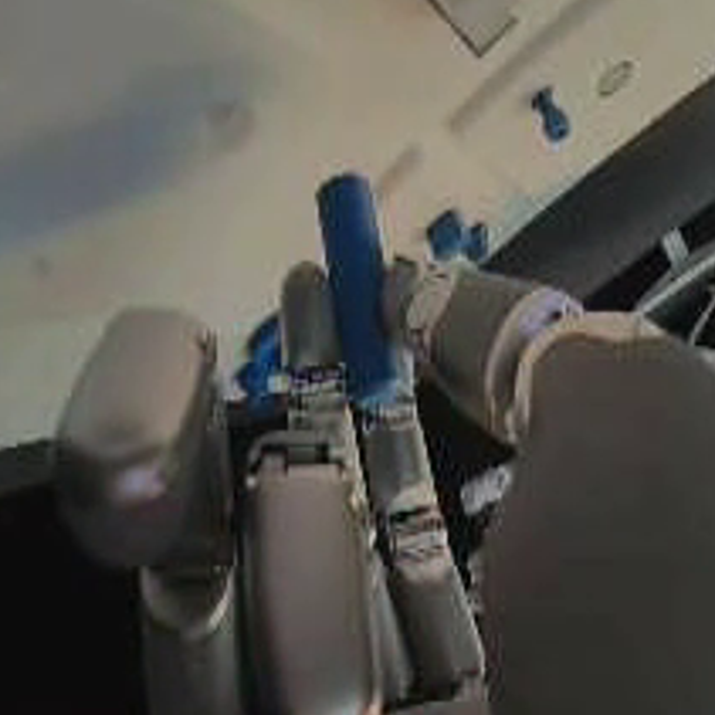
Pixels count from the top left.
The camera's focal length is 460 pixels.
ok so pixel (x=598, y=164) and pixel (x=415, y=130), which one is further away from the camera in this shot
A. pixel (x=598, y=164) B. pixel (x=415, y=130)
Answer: A
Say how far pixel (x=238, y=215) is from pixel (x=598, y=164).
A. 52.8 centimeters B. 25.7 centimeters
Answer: B
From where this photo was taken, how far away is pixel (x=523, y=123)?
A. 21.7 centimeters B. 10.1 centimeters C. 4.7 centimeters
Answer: A
